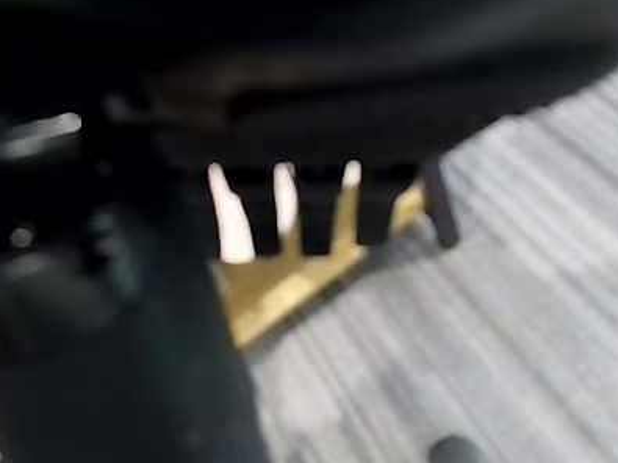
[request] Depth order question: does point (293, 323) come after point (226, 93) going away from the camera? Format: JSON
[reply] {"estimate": true}
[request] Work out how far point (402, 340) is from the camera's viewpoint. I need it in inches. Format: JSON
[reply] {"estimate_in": 22.7}
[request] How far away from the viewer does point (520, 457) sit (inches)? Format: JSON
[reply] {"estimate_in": 19.0}
